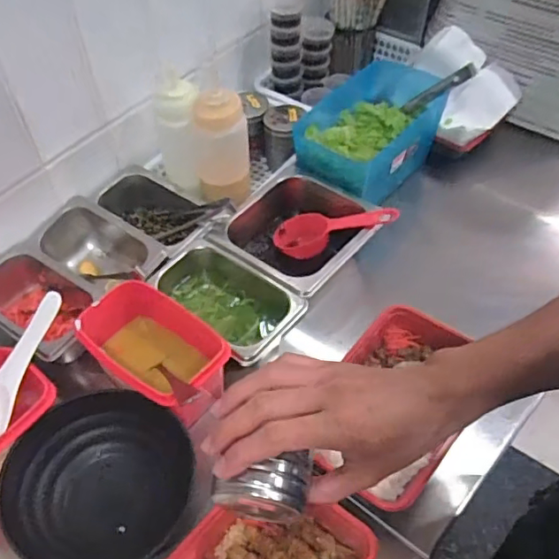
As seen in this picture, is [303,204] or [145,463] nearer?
[145,463]

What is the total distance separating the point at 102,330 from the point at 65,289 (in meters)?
0.125

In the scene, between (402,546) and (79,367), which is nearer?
(402,546)

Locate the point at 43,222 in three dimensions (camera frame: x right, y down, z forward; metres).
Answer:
(-0.304, -0.065, 0.710)

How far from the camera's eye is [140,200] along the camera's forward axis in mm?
801

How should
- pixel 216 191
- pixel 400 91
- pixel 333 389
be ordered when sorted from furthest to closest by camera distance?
1. pixel 400 91
2. pixel 216 191
3. pixel 333 389

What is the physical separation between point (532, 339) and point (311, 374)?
152mm

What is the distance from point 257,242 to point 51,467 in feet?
1.314

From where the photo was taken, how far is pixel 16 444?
0.492 meters

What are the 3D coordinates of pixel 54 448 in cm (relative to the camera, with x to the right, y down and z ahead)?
(-22.6, 17.2, 51.4)

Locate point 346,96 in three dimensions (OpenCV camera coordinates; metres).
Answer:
(0.091, -0.248, 0.863)

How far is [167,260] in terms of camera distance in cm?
66.6

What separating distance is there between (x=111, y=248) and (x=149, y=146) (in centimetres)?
16.4

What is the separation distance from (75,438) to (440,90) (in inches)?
25.22

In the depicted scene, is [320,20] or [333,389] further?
[320,20]

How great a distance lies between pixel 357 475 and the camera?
14.06 inches

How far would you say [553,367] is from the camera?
37.6 centimetres

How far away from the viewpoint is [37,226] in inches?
27.82

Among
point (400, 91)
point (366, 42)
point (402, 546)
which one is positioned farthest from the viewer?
point (366, 42)

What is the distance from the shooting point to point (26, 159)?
0.656 metres

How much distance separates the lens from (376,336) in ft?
2.050

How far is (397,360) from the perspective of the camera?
0.627 m

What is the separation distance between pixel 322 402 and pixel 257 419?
0.042 m
